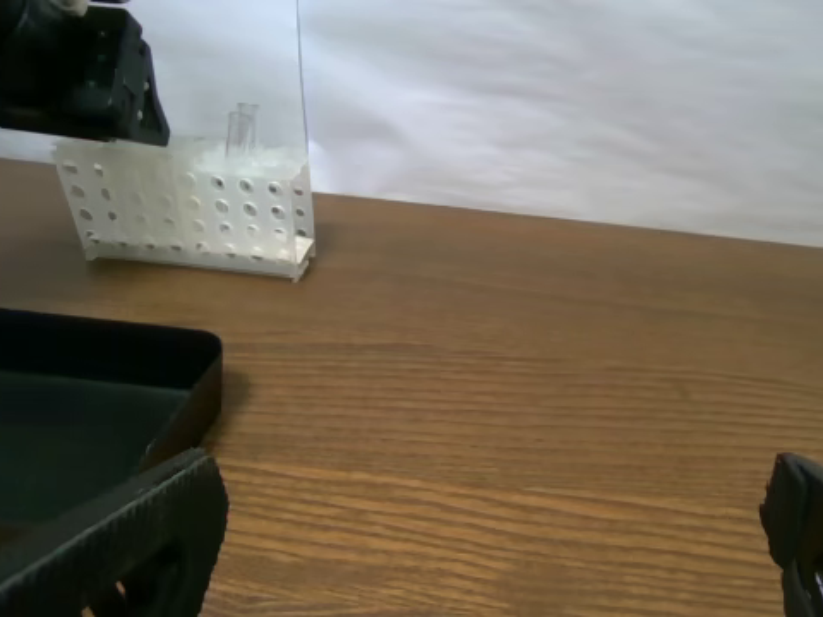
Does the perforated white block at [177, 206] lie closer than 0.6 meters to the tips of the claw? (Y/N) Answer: Y
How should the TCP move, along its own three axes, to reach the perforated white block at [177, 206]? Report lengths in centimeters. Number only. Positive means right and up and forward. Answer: -25.9, -6.2, 35.6
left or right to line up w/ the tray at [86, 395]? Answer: left
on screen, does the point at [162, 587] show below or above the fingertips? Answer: below
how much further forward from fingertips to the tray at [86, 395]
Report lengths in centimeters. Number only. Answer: 19.5
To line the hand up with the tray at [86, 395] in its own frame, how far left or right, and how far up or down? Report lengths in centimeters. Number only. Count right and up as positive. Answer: -24.9, -12.9
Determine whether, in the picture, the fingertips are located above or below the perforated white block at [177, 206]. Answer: below
